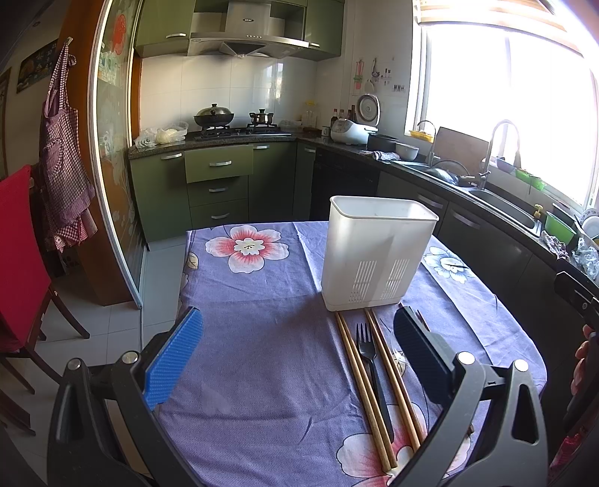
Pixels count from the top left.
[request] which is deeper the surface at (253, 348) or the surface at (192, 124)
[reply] The surface at (192, 124).
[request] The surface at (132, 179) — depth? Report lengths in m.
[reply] 1.33 m.
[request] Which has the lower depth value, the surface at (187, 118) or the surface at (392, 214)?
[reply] The surface at (392, 214).
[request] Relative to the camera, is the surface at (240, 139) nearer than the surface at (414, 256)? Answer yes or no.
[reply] No.
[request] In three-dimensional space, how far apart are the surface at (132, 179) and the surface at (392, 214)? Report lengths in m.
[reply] 1.76 m.
